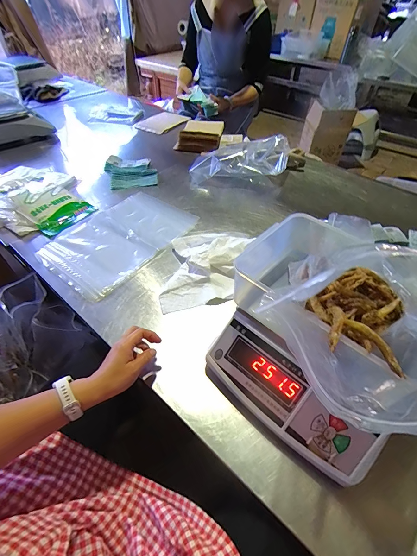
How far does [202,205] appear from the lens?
33.20 inches

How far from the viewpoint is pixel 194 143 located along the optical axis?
112.7cm

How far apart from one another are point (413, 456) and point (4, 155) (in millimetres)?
1387

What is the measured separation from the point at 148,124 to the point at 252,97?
732mm

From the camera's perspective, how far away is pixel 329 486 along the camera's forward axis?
15.04 inches

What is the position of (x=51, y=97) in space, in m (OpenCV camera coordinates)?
(-0.770, -0.888, 1.353)

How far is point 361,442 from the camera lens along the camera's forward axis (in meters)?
0.36

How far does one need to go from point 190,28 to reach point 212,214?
1.66 meters

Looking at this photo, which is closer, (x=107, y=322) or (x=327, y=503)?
(x=327, y=503)

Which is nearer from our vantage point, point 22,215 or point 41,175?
point 22,215

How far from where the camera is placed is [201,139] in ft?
3.68

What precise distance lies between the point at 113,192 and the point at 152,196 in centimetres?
14.8

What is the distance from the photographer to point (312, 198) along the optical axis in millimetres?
948

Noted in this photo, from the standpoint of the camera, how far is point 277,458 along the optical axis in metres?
0.40

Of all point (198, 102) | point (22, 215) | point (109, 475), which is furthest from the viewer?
point (198, 102)

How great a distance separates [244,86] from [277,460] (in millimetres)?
1851

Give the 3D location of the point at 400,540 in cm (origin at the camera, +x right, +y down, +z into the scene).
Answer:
(24.0, 32.8, 34.4)

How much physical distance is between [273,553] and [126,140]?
1.98 m

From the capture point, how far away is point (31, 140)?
106.4cm

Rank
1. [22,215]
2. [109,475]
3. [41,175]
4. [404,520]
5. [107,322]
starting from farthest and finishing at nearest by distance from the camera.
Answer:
[41,175] > [22,215] > [107,322] > [109,475] > [404,520]

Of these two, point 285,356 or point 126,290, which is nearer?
point 285,356

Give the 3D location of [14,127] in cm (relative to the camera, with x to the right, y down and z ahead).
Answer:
(-68.3, -53.1, 97.1)

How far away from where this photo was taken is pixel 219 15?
143.9 centimetres
